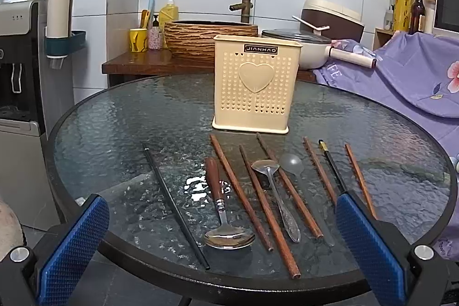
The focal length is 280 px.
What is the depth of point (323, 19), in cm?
113.7
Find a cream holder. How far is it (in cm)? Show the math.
Location: (254, 83)
Opposite edges: (251, 131), (257, 38)
Span in the image = √((257 − 251)² + (131 − 38)²) = 93 px
True span ≈ 16.0 cm
Distance = focal length × true span / span in the image = 280 × 16.0 / 93 = 48.2 cm
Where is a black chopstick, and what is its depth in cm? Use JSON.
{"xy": [172, 201], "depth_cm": 29.9}
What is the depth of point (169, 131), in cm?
47.5
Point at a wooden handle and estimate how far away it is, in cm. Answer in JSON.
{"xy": [214, 178], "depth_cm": 33.1}
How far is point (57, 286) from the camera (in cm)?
6.2
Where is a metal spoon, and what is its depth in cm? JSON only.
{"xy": [277, 194], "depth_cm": 31.3}
